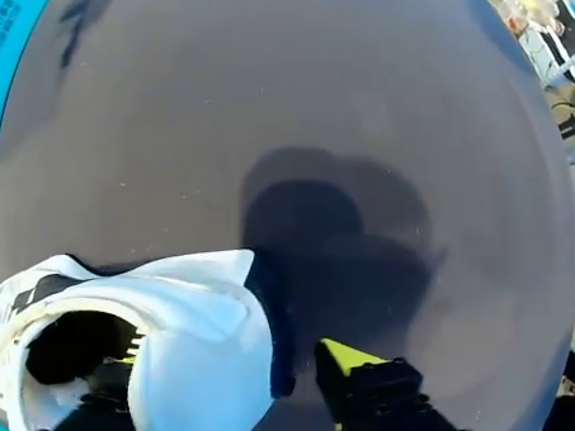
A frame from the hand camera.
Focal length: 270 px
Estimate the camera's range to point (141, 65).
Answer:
17.5 centimeters
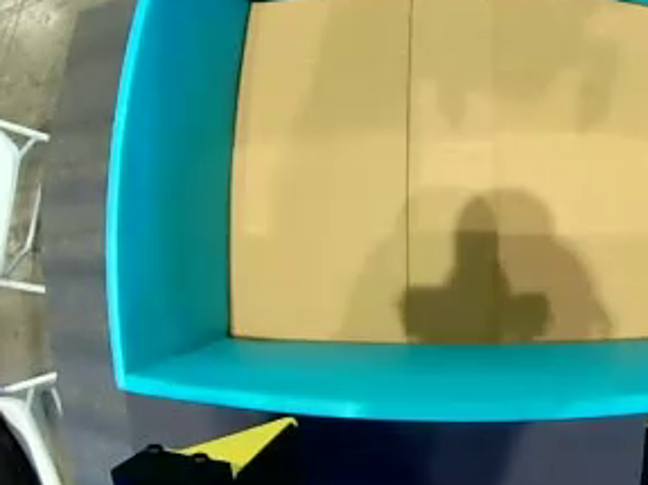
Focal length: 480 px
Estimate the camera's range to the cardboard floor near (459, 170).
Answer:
32.8 centimeters
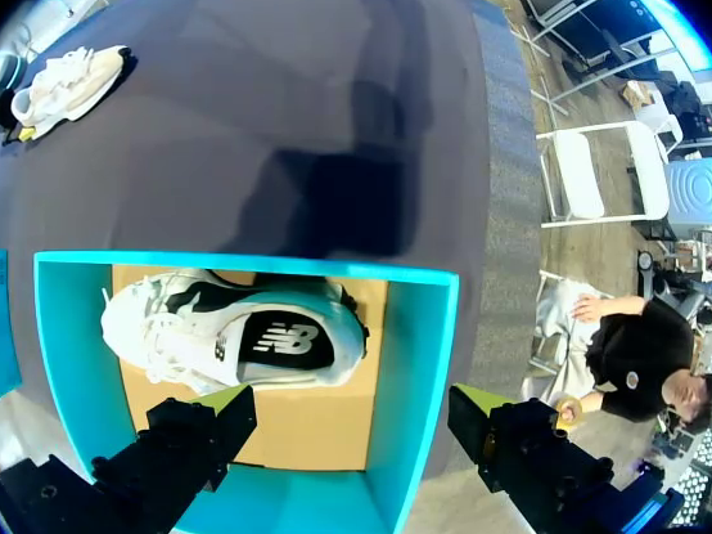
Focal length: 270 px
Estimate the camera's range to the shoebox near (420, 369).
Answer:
20.3 centimeters
